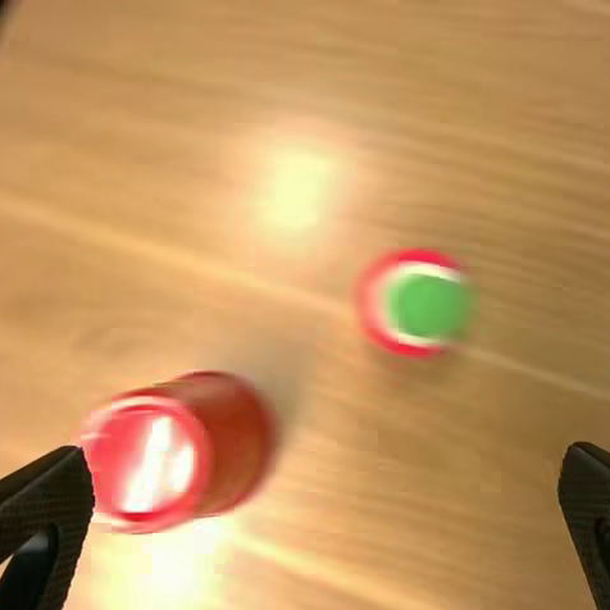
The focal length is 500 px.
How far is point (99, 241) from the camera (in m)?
0.36
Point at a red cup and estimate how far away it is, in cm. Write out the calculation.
Location: (178, 449)
Edges: (162, 384), (198, 516)
Size in the image = √((198 − 162)² + (516 − 384)²) = 137 px
Physical size ≈ 6.4 cm
Depth = focal length × physical size ÷ size in the image = 500 × 6.4 ÷ 137 = 23.4 cm
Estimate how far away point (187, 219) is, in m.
0.36
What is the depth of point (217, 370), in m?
0.34
